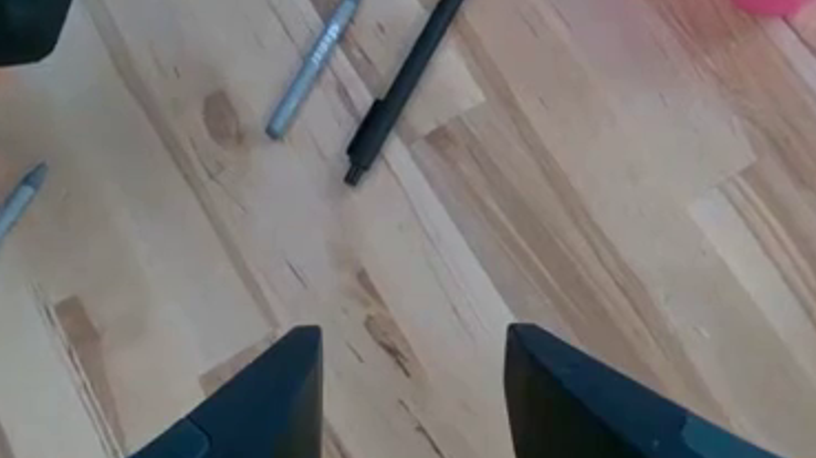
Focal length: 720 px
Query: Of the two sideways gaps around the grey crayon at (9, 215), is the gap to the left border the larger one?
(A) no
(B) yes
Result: A
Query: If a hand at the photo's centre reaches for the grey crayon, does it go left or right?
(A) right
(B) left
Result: B
